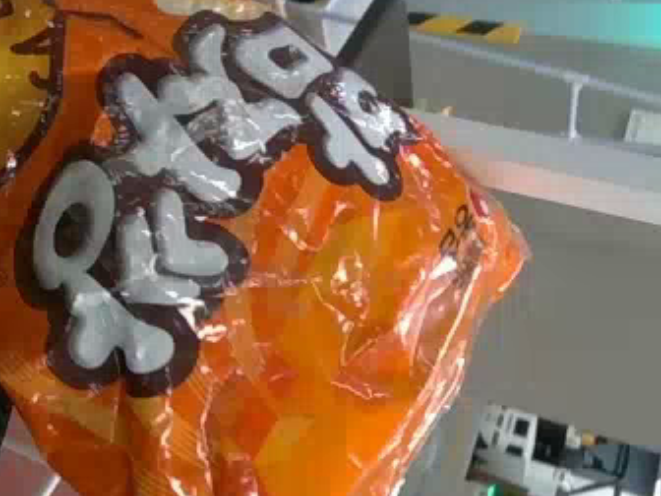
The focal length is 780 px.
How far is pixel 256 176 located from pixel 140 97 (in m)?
0.02

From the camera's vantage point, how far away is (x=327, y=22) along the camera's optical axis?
1594 mm

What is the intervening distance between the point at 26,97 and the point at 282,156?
45 millimetres

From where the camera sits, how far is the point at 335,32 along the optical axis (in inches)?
62.64

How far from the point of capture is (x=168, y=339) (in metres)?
0.13

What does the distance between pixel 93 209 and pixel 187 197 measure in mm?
15

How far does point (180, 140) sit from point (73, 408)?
0.154 ft

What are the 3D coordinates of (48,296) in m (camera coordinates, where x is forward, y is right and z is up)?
(0.127, -0.046, -0.008)

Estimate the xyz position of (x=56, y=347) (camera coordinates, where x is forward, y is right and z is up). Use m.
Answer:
(0.127, -0.044, -0.016)

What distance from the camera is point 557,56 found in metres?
1.88

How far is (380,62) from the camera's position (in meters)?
1.20

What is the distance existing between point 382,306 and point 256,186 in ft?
0.11

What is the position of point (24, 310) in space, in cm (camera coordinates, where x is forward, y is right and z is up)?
(12.9, -5.0, -1.0)

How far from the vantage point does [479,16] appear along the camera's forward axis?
2.06 m

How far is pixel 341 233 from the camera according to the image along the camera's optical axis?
0.14 m

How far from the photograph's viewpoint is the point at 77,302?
0.13 m

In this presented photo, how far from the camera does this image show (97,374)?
126 millimetres
